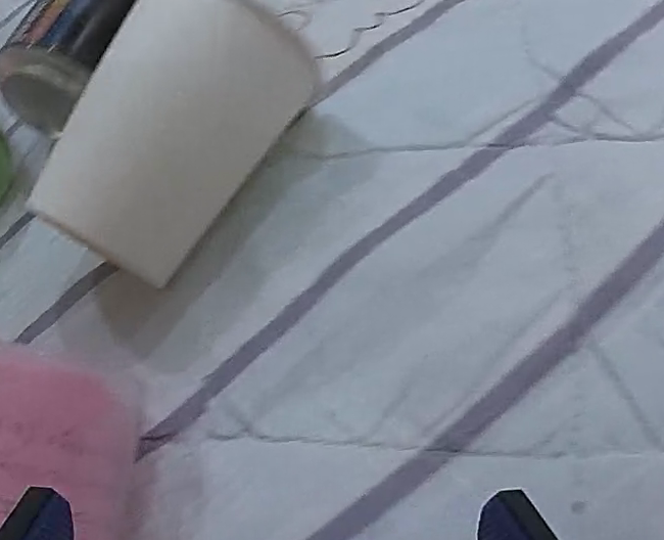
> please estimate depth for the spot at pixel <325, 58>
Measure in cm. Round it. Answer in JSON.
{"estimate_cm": 24}
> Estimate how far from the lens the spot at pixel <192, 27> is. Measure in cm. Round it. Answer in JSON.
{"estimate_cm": 17}
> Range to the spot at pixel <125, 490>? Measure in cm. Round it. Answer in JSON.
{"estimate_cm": 16}
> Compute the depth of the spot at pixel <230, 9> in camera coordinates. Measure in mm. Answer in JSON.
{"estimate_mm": 174}
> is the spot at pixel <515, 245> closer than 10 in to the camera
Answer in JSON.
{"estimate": true}
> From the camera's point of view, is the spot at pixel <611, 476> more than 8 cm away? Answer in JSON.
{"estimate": true}
